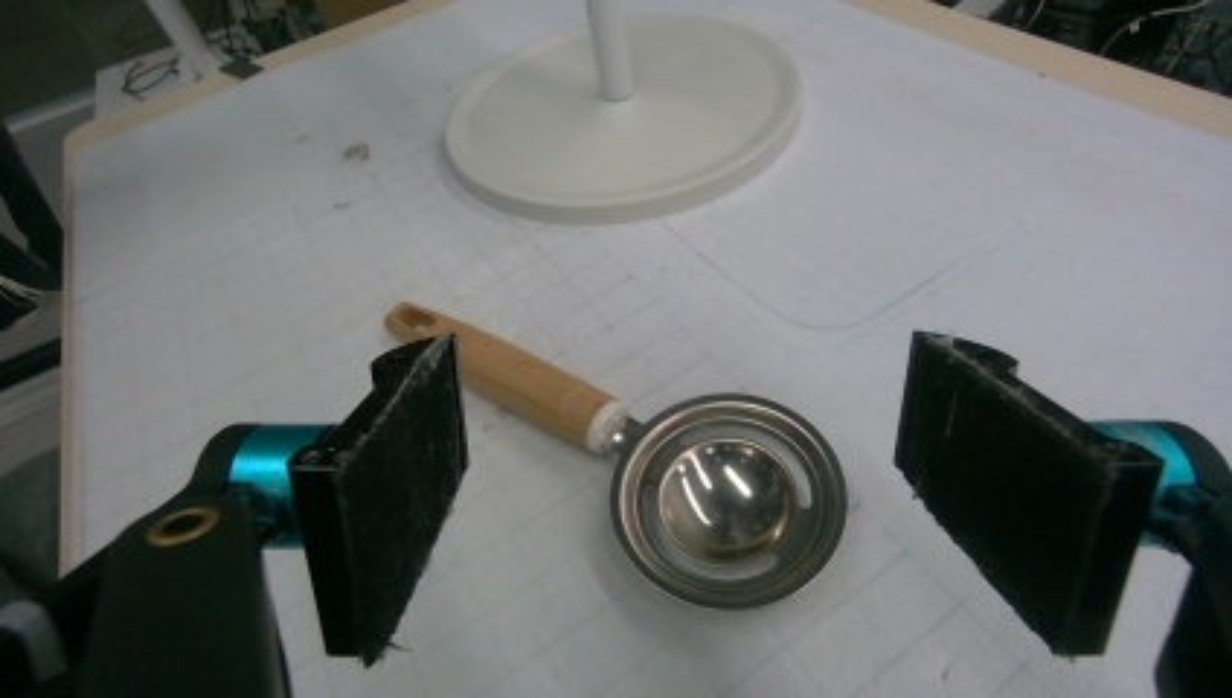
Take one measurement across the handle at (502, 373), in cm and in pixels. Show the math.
Physical span ≈ 2.2 cm
Edges: (490, 398), (516, 346)
Span in pixels = sqrt((516 - 490)^2 + (398 - 346)^2) = 58 px
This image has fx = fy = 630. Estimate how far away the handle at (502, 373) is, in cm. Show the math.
Depth = focal length * physical span / span in pixels = 630 * 2.2 / 58 = 23.9 cm
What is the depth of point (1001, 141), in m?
0.307
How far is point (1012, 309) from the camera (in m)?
0.240
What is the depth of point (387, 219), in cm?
33.9
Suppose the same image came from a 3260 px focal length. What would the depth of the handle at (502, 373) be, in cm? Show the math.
Depth = focal length * physical span / span in pixels = 3260 * 2.2 / 58 = 123.7 cm
